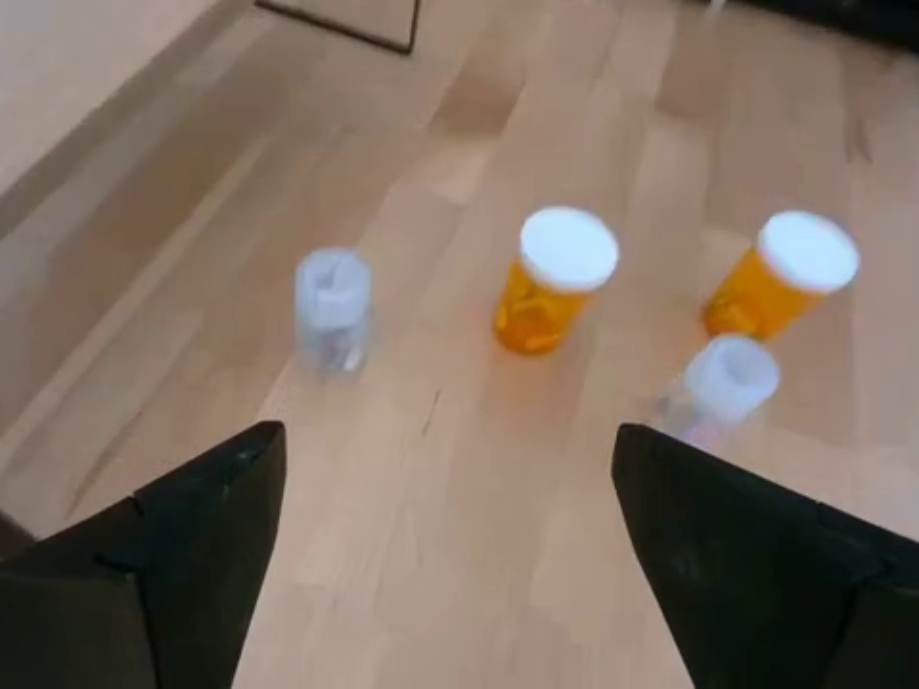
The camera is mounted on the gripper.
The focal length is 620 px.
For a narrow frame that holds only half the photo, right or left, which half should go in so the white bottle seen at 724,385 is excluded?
Left.

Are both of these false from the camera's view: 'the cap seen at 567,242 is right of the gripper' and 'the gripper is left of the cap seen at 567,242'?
No.

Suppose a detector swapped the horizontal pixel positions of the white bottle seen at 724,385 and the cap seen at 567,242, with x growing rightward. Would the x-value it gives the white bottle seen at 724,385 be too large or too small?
Too small.

